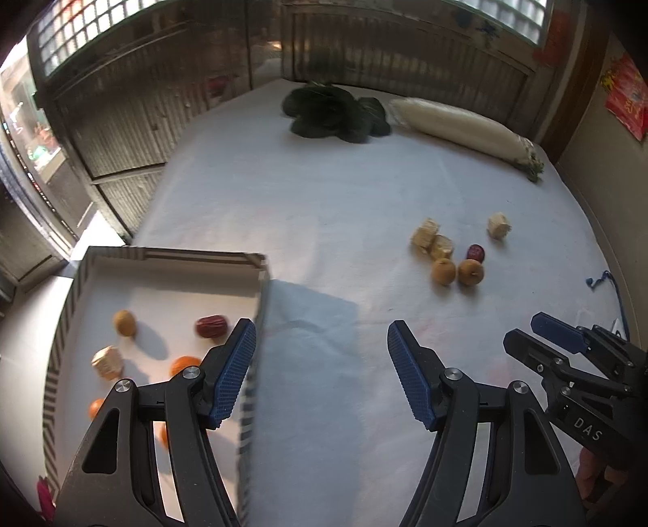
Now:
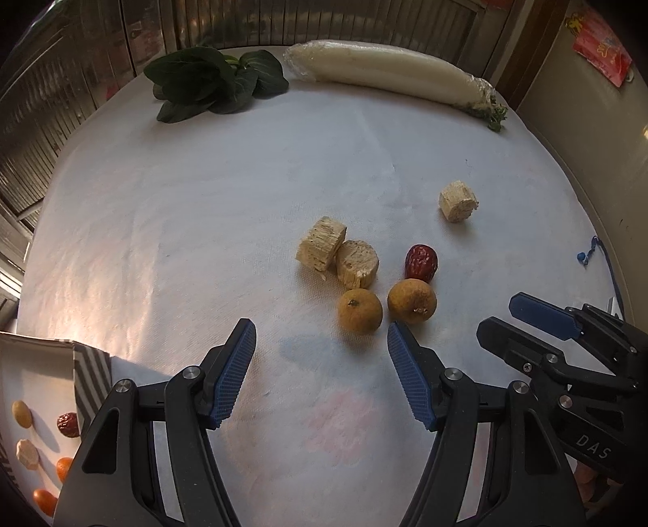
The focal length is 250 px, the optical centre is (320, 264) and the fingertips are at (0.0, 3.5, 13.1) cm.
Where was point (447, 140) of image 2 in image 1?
[496, 186]
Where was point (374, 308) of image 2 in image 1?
[453, 268]
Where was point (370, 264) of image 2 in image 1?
[450, 248]
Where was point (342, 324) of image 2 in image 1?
[435, 276]
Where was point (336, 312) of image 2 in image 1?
[431, 270]
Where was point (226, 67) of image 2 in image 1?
[354, 108]
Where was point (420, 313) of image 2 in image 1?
[475, 275]
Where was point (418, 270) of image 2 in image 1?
[475, 256]
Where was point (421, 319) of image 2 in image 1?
[475, 281]
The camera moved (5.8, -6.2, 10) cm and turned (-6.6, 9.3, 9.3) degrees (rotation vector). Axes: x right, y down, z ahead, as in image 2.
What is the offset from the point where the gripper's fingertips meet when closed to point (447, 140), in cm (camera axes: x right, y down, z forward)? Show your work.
Same point in image 1: (496, 186)
Lens distortion: too large to triangulate
Depth by eye ≈ 23.3 cm
Right of the camera ≈ 14.4 cm
Down from the camera ≈ -14.2 cm
Offset = (right, down, depth) − fingertips = (14.4, -14.2, 23.3) − (0.0, 3.5, 13.1) = (14.4, -17.7, 10.2) cm
Would closing now pinch that exact spot? no
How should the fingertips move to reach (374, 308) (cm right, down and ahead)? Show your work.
Same point in image 1: (453, 268)
Lens distortion: large, but it mostly cancels out here
Without the rotation = (453, 268) rotated by (6.6, -9.3, -9.3) degrees = (402, 223)
Parallax in y = 223 − 308 = -85 px
Pixels from centre = 223 − 264 = -41 px
Depth = (focal length × move down − pixels from centre × move ahead) ÷ parallax = (250 × (-6.2) − (-41) × 10) ÷ (-85) = (-1550 − (-410)) ÷ (-85) = -1140 ÷ (-85) = 13.4 cm
Right of the camera = (x − centre x) × depth ÷ focal length = (374 − 320) × 13.4 ÷ 250 = 2.9 cm
Down from the camera = (y − centre y) × depth ÷ focal length = (308 − 264) × 13.4 ÷ 250 = 2.4 cm
Offset = (right, down, depth) − fingertips = (2.9, 2.4, 13.4) − (0.0, 3.5, 13.1) = (2.9, -1.1, 0.3) cm
Would closing now pinch that exact spot? maybe
